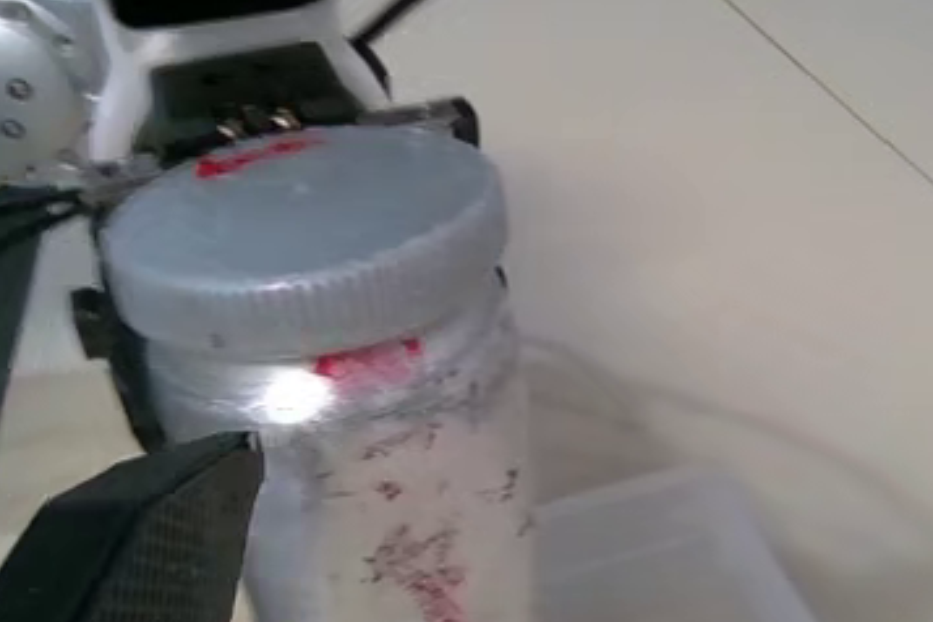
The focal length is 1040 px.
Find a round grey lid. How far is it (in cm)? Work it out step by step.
Pixel: (322, 239)
Opposite edges: (109, 276), (503, 211)
Size in pixels = √((503 - 109)² + (276 - 211)²) = 399 px
Real size ≈ 4.9 cm
Distance from the camera = focal length · real size / size in pixels = 1040 · 4.9 / 399 = 12.8 cm
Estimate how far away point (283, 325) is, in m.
0.12
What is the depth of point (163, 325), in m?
0.12
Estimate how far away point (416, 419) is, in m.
0.13
